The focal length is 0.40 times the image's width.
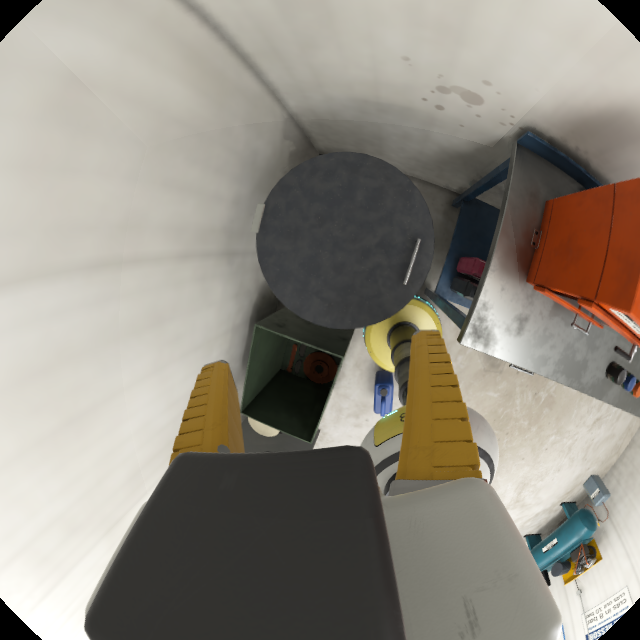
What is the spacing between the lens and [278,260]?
799 millimetres

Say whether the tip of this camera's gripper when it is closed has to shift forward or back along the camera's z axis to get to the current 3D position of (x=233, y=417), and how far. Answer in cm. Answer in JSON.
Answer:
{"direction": "back", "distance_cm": 5.2}

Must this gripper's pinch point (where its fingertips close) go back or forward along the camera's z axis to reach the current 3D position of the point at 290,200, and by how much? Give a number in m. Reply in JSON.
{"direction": "forward", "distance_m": 0.574}

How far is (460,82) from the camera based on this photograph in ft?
1.30

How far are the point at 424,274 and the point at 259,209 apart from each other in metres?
0.56

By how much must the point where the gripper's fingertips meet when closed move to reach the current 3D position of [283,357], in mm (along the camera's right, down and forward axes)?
(-273, 249, 1711)

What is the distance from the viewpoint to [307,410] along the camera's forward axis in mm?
1531

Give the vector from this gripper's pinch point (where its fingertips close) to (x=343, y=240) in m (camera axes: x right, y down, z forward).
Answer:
(0.070, -0.268, 0.569)

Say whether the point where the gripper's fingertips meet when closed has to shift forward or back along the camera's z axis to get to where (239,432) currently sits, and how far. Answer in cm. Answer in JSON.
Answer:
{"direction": "back", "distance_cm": 5.0}

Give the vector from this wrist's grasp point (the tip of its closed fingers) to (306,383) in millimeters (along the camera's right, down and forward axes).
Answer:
(-99, 433, 1655)

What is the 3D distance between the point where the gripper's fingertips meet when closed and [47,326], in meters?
0.60

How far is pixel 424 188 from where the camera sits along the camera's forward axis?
4.470 feet

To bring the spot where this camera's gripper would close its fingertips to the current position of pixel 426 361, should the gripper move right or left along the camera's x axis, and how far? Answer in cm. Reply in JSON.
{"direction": "right", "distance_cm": 5.1}

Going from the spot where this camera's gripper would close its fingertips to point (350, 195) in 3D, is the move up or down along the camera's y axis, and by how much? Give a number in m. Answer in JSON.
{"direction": "up", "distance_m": 0.401}

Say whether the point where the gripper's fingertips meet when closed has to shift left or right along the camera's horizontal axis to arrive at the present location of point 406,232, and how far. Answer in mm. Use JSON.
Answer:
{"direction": "right", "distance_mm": 251}

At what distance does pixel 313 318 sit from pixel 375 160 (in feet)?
1.76

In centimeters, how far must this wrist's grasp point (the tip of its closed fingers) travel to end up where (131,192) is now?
62.1

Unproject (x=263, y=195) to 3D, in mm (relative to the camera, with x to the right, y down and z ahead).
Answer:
(-258, -568, 1051)

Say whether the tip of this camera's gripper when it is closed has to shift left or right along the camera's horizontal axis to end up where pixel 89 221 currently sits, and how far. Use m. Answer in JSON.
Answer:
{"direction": "left", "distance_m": 0.493}

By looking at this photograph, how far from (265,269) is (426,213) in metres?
0.54
